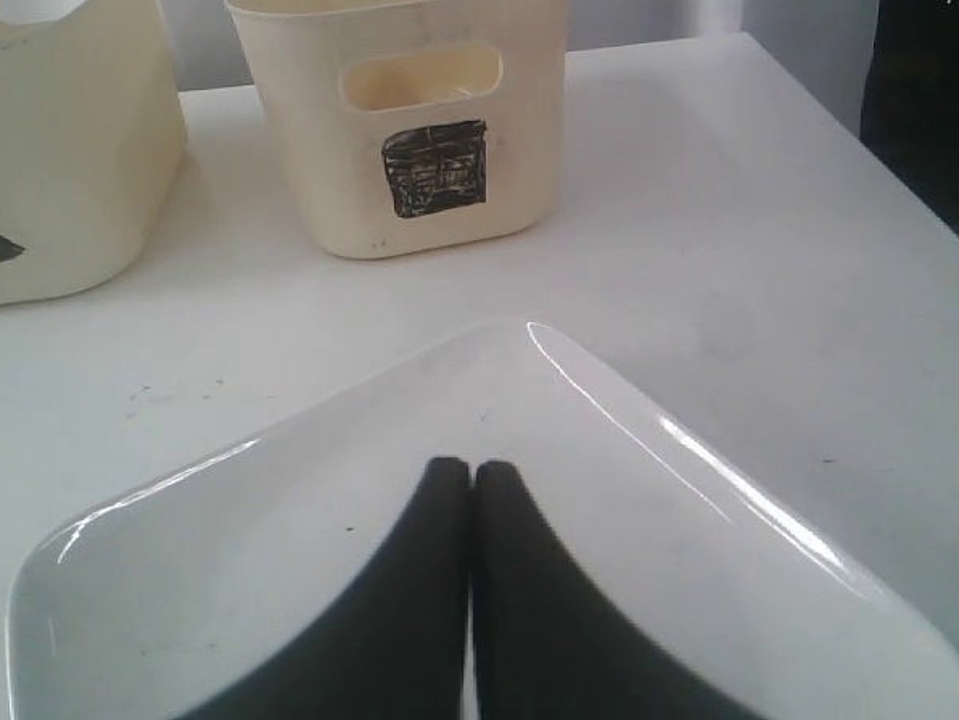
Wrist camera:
Q1. how much further does the gripper need to advance to be level with the plate located at (634,496)
Report lengths in inches. A rough figure will do.
A1. Around 7 in

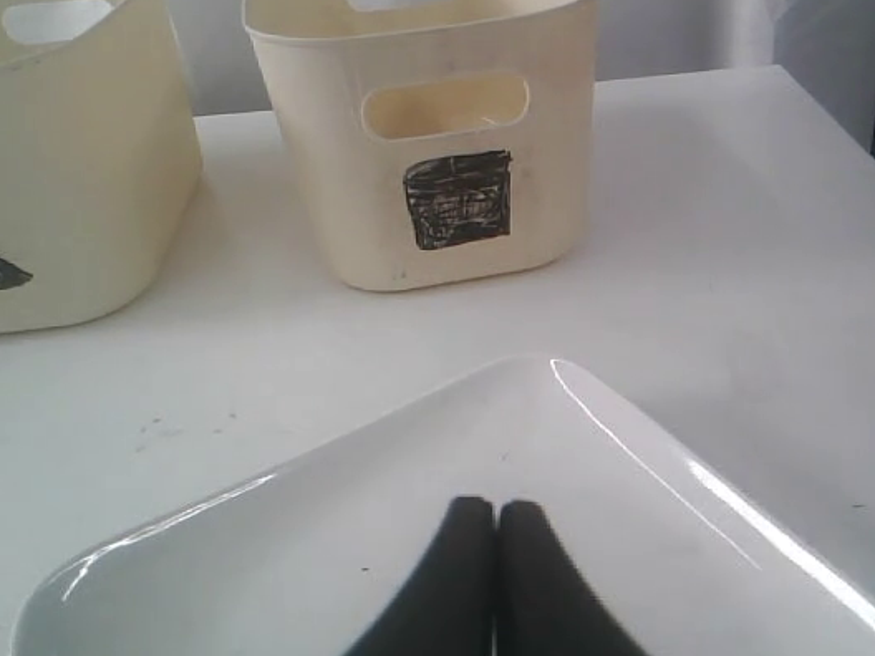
Q2. how much further does the gripper need to advance to be level with the large white plate located at (300,587)
Report lengths in inches. A rough figure will do.
A2. Around 6 in

